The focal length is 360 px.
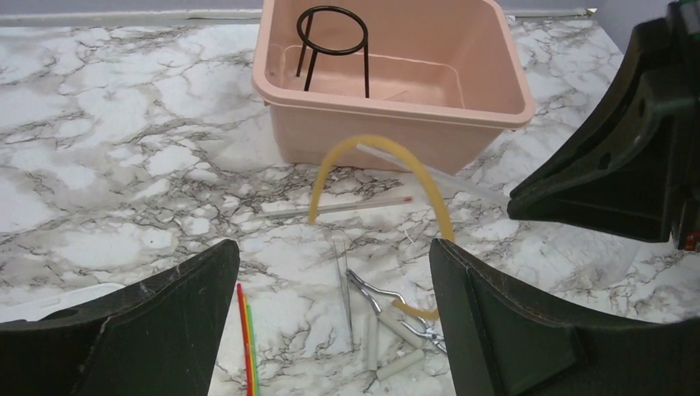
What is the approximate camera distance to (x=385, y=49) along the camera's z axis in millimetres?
512

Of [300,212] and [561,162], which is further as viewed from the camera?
[300,212]

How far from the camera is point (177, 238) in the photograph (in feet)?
1.290

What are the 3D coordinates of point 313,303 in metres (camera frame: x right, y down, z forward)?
(-0.043, 0.109, 0.385)

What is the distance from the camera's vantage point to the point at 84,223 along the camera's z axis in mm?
384

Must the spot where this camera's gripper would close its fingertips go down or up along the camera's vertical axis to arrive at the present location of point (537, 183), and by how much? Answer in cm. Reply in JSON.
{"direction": "up", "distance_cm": 3.0}

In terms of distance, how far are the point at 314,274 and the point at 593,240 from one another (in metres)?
0.382

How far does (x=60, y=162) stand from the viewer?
411 mm

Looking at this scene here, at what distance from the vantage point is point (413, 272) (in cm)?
42.0

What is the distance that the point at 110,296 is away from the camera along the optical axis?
0.086 meters

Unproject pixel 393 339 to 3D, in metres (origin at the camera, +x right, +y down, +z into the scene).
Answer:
(0.043, 0.147, 0.381)

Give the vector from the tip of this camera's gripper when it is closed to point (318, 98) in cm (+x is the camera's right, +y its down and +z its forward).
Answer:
(-2.5, -11.5, 18.1)

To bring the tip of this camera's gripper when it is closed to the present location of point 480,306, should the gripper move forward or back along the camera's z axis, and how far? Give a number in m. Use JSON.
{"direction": "back", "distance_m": 0.054}

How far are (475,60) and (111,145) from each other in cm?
48.2

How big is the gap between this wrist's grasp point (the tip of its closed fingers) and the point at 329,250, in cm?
27.0

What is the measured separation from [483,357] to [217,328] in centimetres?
8.6

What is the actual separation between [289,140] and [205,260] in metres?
0.303

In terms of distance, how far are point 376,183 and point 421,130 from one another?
112 mm

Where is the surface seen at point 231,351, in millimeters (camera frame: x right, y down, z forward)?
(-120, 148, 350)

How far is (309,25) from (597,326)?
456mm

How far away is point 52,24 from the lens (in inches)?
19.94

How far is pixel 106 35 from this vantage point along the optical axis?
1.680 feet

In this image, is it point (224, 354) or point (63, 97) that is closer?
point (224, 354)

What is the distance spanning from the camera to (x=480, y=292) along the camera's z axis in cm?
9.5

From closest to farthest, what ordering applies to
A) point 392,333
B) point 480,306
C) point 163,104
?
1. point 480,306
2. point 392,333
3. point 163,104

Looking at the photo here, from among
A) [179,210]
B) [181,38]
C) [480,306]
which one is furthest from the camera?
[181,38]
